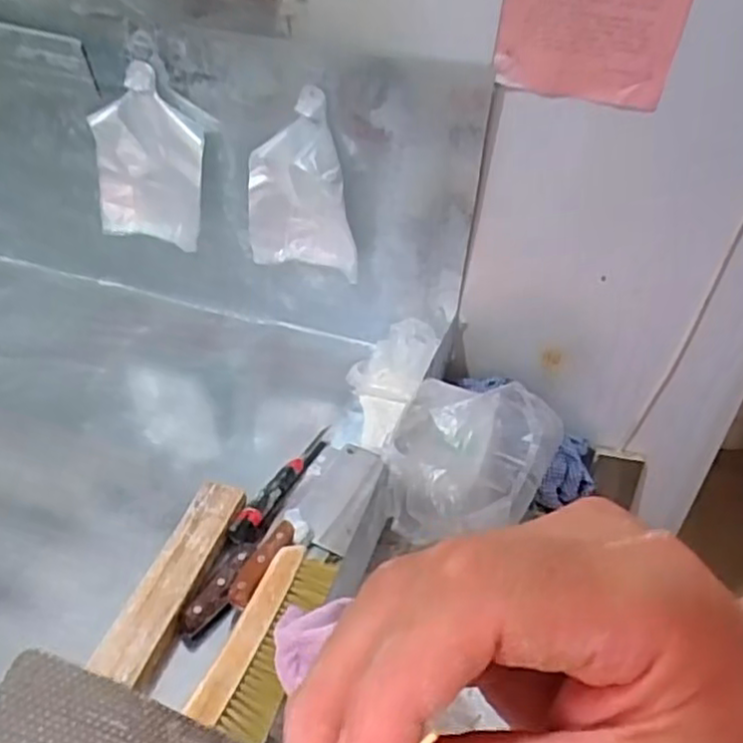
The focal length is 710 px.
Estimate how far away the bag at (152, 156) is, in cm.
107.8
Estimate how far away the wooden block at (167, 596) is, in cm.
76.5
